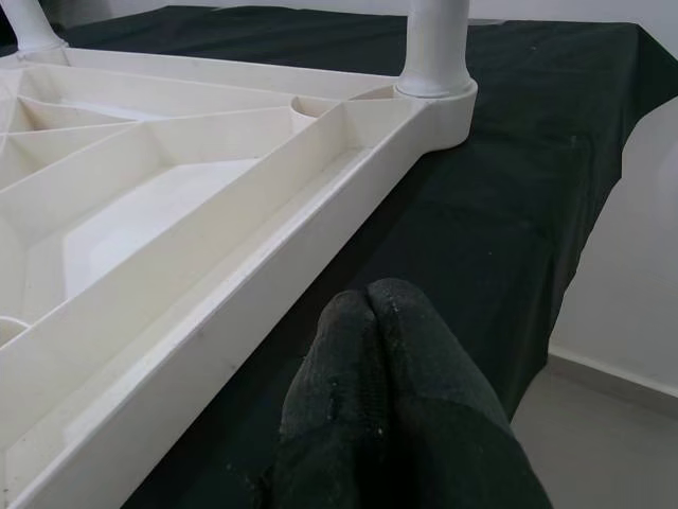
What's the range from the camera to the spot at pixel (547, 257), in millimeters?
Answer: 206 mm
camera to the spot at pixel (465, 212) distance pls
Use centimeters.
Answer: 22.4 cm
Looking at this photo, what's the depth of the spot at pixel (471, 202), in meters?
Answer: 0.231 m
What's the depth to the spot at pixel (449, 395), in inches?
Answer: 2.4 in
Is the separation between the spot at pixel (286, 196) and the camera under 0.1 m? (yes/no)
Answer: No
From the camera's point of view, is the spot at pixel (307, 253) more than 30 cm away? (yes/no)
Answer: No
